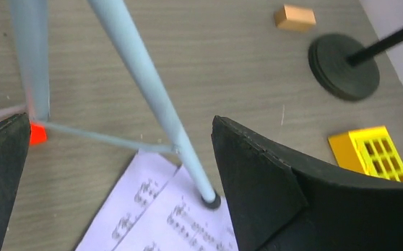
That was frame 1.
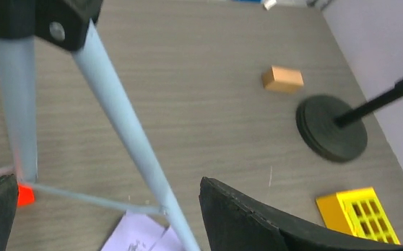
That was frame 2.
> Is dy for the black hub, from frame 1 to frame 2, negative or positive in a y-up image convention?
Negative.
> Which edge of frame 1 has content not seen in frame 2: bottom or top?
Bottom.
